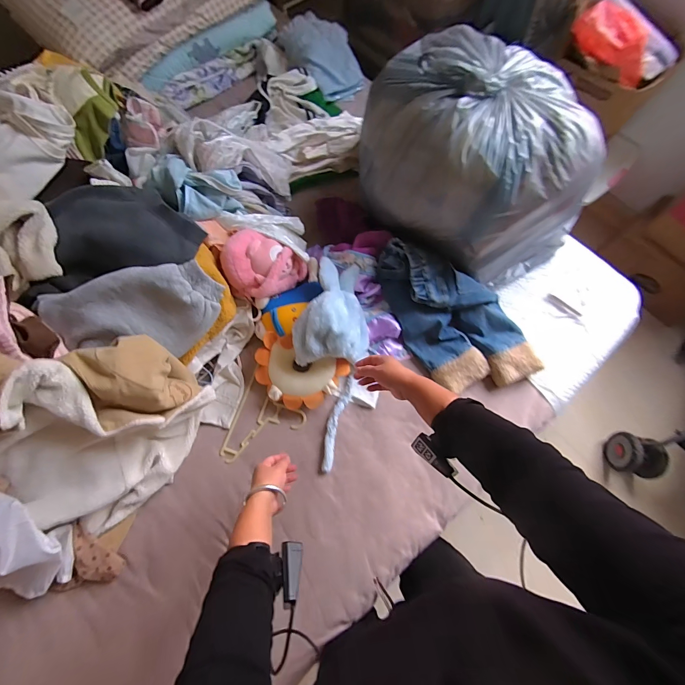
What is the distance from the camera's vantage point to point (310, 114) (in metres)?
1.006

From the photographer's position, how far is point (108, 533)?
2.215 ft

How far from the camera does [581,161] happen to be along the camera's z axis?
59.8 cm

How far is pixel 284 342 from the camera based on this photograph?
76.5 cm

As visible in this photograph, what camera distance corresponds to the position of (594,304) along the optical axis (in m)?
0.813

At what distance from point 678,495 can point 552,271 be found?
2.887 feet

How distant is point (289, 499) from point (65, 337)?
0.540 m

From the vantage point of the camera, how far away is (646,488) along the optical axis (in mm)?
1093

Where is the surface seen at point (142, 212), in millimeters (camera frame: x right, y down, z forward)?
(-403, -261, 646)

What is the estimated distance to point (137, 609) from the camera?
2.142 feet

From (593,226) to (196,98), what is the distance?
1.584 metres

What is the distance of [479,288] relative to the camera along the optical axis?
0.778 metres

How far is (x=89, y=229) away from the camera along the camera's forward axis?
2.030 feet

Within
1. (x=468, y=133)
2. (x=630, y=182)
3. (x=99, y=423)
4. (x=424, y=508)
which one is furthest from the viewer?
(x=630, y=182)

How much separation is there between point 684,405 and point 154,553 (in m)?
1.691

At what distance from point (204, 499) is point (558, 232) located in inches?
42.37

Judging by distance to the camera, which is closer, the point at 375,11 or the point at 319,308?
the point at 319,308

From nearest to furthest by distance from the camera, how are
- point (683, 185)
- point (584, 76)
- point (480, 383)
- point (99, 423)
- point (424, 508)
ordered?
point (99, 423) → point (424, 508) → point (480, 383) → point (584, 76) → point (683, 185)

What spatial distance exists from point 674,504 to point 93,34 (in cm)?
215.9

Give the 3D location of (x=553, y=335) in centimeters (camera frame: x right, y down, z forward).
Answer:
(54.7, -1.8, 83.3)

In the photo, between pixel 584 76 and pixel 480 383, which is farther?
pixel 584 76

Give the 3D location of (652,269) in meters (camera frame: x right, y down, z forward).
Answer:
(1.177, -0.279, 1.218)
